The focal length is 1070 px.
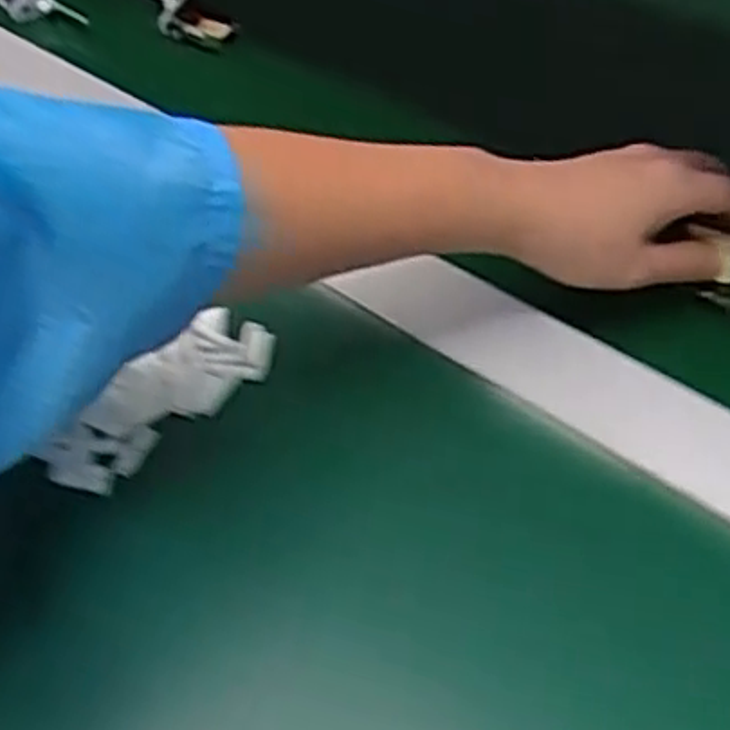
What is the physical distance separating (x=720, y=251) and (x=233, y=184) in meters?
0.243

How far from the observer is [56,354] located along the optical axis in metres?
0.364

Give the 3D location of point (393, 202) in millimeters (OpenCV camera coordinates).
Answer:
(12, -67, 442)

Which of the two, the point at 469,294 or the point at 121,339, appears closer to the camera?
the point at 121,339

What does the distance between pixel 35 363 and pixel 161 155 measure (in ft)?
0.263

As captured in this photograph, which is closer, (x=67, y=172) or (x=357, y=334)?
(x=67, y=172)

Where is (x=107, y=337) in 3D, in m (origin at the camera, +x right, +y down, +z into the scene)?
(-0.087, -0.009, 0.370)

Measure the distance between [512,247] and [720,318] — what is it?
0.364 ft

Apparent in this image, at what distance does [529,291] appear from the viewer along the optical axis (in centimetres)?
49.0

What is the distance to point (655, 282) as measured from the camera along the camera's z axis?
48.7 cm

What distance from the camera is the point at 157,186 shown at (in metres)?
0.360

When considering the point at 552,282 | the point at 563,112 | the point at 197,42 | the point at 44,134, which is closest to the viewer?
the point at 44,134

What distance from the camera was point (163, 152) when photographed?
1.191 feet

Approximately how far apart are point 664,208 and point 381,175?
121mm

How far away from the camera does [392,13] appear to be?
101.4cm

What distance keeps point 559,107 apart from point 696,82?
175 millimetres

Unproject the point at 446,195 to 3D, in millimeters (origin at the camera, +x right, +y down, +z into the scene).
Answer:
(34, -71, 446)

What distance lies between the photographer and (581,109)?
93.8cm

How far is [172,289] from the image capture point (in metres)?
0.375

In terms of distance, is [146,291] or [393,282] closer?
[146,291]

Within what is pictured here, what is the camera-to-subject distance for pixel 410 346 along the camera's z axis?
48.1cm

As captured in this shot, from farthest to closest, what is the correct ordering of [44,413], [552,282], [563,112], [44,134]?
[563,112] > [552,282] > [44,413] > [44,134]

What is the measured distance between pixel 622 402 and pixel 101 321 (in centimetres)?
22.4
